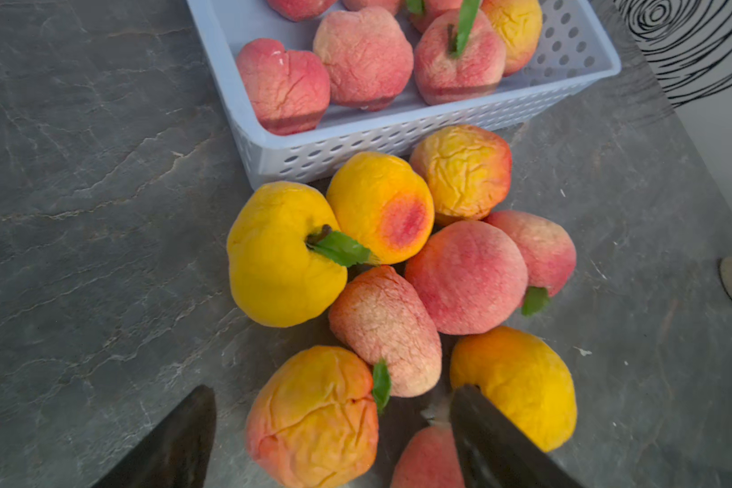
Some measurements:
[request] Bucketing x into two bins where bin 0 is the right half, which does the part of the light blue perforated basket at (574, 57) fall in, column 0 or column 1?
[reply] column 0
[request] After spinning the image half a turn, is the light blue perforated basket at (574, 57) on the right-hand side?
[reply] no
